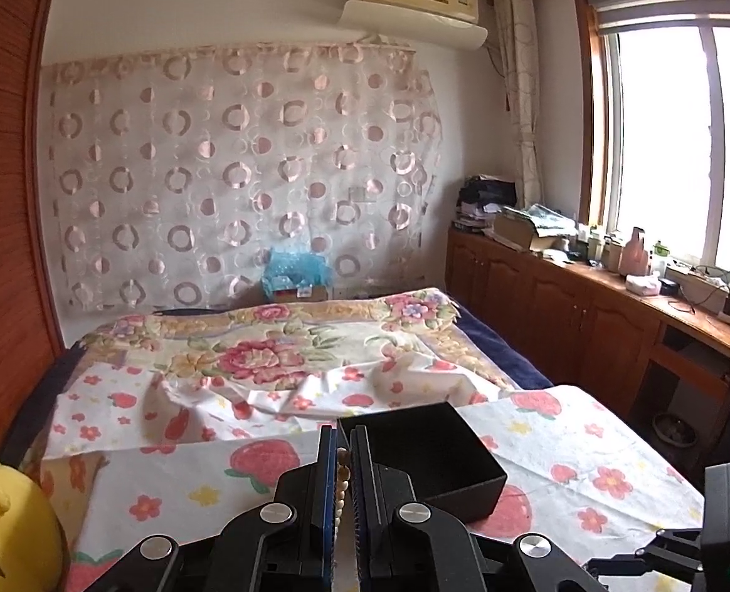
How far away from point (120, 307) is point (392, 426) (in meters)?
2.04

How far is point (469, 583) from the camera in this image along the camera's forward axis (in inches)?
1.95

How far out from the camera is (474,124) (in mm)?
2242

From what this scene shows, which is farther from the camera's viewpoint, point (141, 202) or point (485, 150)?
point (485, 150)

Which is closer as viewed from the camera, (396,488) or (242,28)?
(396,488)

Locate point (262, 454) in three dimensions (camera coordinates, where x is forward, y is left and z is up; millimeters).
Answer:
(386, 112, -172)

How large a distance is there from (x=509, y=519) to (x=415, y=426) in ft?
0.47

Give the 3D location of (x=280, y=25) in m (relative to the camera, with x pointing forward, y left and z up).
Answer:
(1.720, 0.435, 1.517)

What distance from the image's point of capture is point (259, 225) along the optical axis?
2.04 meters

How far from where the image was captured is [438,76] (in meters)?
2.08

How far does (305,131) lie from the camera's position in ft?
6.41

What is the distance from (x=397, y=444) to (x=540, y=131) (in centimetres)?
224.3

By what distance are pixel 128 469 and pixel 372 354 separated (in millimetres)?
921

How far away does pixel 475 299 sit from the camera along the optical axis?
86.43 inches

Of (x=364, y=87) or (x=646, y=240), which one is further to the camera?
(x=364, y=87)

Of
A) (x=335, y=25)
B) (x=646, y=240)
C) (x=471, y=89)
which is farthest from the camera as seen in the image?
(x=471, y=89)

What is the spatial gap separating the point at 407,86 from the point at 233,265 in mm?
1442

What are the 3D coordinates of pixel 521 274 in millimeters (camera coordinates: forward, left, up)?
(1816, -778, 120)

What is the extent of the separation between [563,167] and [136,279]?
2.46 meters

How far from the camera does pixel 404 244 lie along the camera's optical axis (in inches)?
90.61

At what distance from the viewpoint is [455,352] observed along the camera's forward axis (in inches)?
48.98

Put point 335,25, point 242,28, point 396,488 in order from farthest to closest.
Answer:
point 335,25
point 242,28
point 396,488

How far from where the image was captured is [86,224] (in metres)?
1.67
